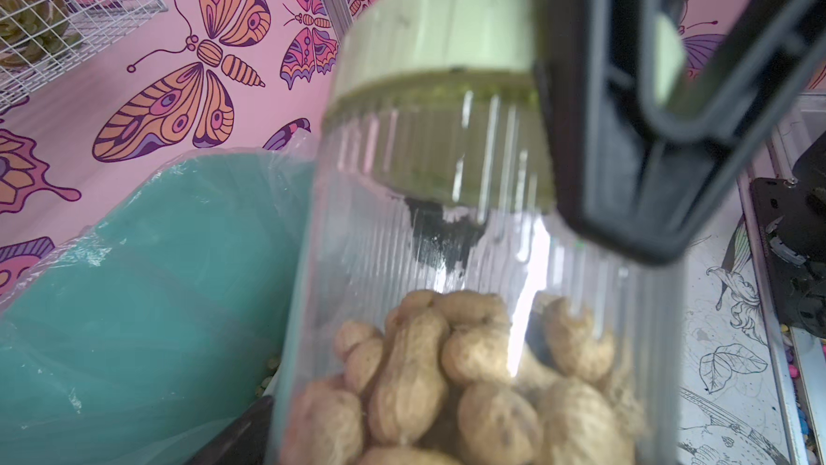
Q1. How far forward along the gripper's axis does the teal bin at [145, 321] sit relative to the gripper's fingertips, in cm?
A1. 12.9

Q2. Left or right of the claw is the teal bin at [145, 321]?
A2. left

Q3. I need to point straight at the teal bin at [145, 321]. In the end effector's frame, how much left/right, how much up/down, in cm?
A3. left 22.5; down 7.8

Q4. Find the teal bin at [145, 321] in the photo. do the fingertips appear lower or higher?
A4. lower

